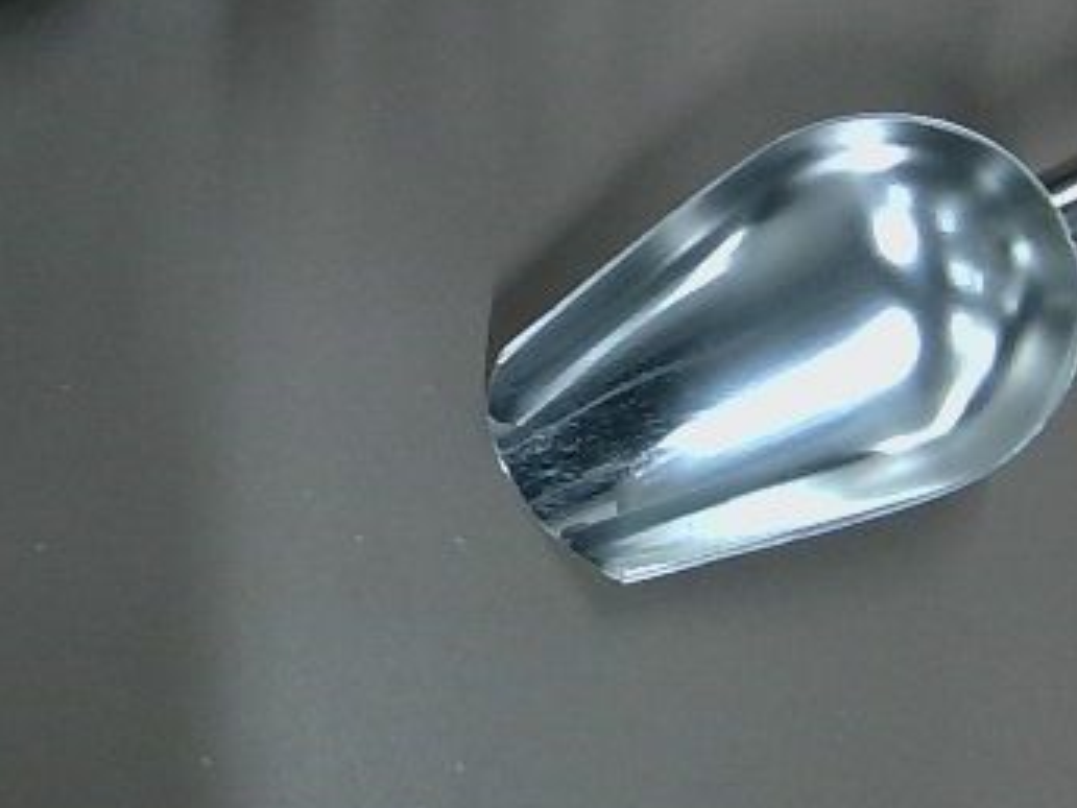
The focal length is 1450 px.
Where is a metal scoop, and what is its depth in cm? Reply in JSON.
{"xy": [846, 333], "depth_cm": 37.4}
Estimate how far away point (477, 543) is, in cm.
39.7
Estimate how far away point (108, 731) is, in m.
0.401
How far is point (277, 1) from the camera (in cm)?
38.8
